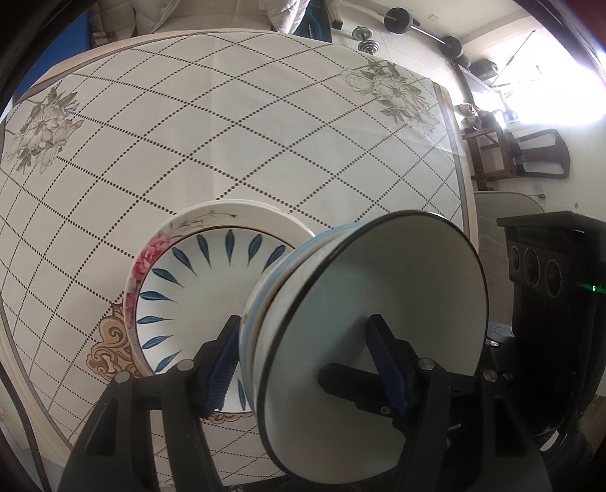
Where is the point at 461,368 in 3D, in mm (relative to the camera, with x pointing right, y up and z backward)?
(101, -71, -111)

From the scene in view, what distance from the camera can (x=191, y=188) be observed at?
7.75 inches

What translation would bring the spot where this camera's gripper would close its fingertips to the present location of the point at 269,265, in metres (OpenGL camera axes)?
(-0.031, 0.028, -0.072)

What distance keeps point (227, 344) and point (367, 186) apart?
237 millimetres

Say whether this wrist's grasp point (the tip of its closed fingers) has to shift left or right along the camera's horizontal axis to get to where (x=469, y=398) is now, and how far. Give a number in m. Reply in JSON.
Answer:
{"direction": "right", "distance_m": 0.064}

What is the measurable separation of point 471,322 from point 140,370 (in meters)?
0.31

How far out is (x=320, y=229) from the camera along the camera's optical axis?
0.805 feet

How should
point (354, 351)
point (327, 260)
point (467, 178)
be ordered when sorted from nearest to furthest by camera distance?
point (327, 260)
point (354, 351)
point (467, 178)

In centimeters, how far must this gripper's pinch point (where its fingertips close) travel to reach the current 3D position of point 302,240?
8.0

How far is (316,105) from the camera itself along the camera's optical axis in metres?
0.23

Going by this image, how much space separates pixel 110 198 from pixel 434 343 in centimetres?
30.6

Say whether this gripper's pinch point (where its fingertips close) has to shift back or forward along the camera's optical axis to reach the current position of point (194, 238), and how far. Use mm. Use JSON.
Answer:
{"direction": "forward", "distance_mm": 35}

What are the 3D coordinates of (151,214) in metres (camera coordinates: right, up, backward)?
(-0.148, 0.042, -0.185)

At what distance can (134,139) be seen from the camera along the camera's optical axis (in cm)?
16.8

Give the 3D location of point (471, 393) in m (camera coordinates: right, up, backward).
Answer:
(0.064, -0.052, -0.060)

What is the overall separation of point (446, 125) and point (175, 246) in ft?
1.51

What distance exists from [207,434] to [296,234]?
273 mm

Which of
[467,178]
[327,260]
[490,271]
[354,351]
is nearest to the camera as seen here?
[327,260]

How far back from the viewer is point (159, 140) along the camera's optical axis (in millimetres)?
179

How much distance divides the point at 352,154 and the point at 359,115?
6.1 centimetres

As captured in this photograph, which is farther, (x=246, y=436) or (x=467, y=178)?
(x=467, y=178)

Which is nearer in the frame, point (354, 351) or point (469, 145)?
point (354, 351)

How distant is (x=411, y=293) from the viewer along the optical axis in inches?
5.02

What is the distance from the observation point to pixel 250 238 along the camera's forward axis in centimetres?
18.4

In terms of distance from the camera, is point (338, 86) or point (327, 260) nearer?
point (327, 260)

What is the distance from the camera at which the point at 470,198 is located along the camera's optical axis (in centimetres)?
34.5

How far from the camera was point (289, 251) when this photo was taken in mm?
191
